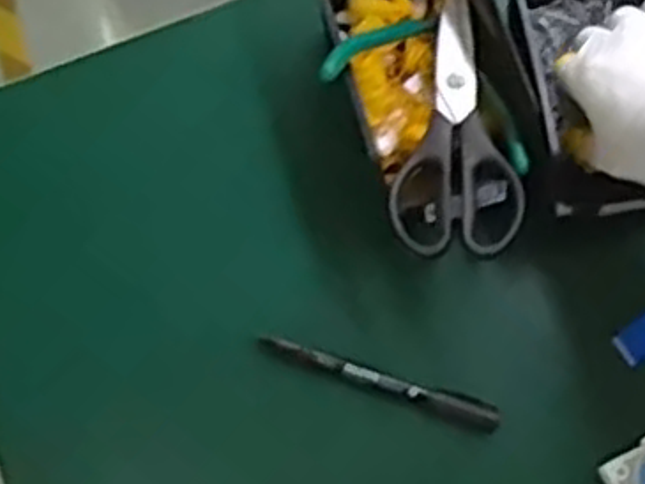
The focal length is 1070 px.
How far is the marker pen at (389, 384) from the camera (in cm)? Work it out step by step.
Edge pixels: (257, 340), (500, 422)
Physical size parallel to the image plane ~ 15.0 cm
Size in pixels = sqrt((500 - 257)**2 + (422 - 340)**2) = 256 px
Distance = focal length * physical size / size in pixels = 1070 * 15.0 / 256 = 62.7 cm
